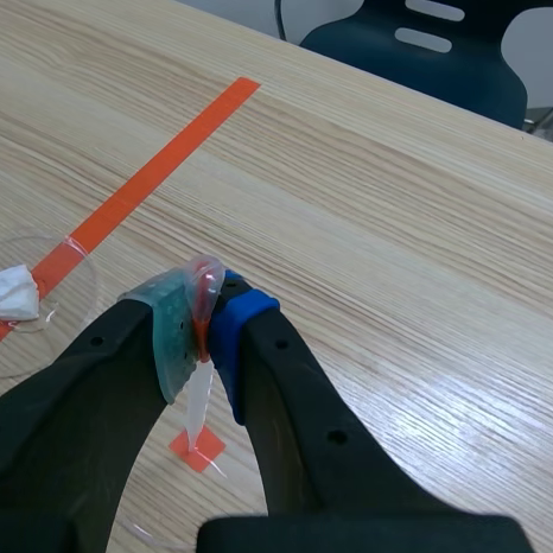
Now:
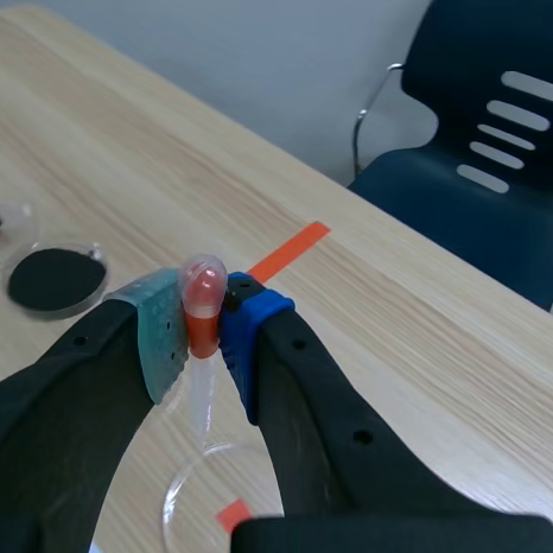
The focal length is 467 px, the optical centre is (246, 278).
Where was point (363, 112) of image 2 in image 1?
out of view
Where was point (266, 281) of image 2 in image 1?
[190, 155]
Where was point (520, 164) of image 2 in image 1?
[461, 15]
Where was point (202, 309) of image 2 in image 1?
moved
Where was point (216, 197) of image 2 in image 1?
[112, 69]
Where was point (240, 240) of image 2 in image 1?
[149, 113]
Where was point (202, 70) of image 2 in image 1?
out of view
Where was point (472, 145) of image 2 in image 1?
[408, 2]
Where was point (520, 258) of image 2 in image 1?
hidden
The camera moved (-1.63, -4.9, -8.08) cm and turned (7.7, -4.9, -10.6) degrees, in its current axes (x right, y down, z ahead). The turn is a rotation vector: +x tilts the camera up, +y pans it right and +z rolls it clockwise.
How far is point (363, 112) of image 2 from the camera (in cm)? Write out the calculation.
In image 1: out of view, so can't triangulate
Depth by eye ≈ 90.1 cm
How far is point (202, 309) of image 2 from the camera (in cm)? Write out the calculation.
In image 1: it moved, so can't triangulate
Depth by eye ≈ 11.0 cm
